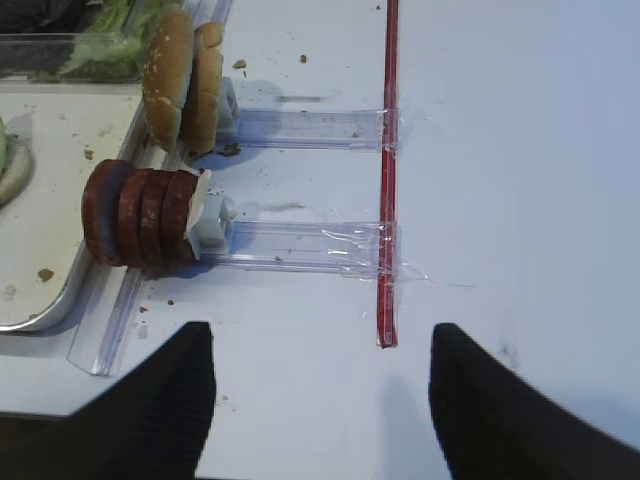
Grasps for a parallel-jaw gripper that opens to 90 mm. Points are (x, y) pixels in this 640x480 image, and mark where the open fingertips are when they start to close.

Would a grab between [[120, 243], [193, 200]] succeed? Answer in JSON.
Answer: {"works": false, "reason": "too_narrow"}

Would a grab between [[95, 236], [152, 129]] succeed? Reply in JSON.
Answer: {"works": false, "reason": "finger_hits_object"}

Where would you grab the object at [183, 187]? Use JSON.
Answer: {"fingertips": [[86, 259], [223, 187]]}

